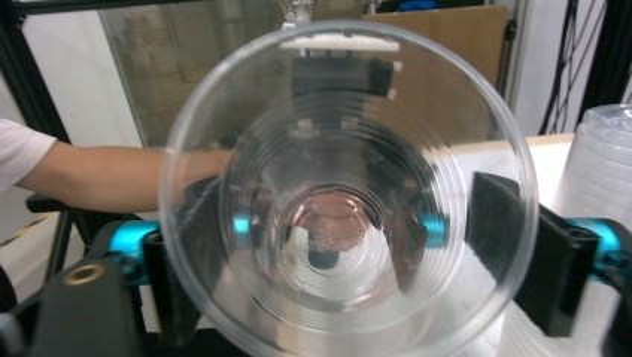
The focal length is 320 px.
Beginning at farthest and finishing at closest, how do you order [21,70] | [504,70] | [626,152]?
[504,70], [21,70], [626,152]

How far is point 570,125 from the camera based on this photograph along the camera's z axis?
1302 millimetres

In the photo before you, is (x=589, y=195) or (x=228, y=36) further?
(x=228, y=36)

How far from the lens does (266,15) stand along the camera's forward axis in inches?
83.47

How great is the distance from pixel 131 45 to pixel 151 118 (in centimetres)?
49.5

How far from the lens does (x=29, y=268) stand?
1.216 m

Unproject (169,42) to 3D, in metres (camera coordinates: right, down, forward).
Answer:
(-0.976, -0.921, 2.157)

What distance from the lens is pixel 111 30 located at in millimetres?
2120

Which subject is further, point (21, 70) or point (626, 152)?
point (21, 70)

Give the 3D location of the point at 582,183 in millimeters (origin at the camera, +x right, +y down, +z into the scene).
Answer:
(97, 2, 116)

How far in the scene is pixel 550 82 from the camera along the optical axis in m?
1.721

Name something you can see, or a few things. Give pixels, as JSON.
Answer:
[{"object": "cup", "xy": [346, 185]}]

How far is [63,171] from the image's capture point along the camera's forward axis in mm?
382

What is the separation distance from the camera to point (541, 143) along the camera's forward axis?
553 millimetres

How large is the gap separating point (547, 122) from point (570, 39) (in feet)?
0.973

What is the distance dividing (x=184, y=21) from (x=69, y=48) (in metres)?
0.817

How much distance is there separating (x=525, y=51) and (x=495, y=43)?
18.1 centimetres

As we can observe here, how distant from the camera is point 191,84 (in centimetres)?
224.7
